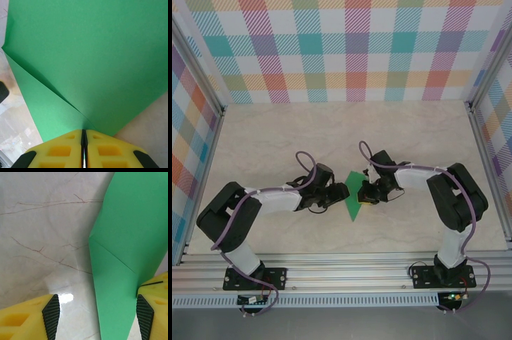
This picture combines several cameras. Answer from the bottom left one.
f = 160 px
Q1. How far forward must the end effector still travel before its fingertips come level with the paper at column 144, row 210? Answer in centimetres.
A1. 6.3 centimetres

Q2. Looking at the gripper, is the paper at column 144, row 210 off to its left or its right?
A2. right

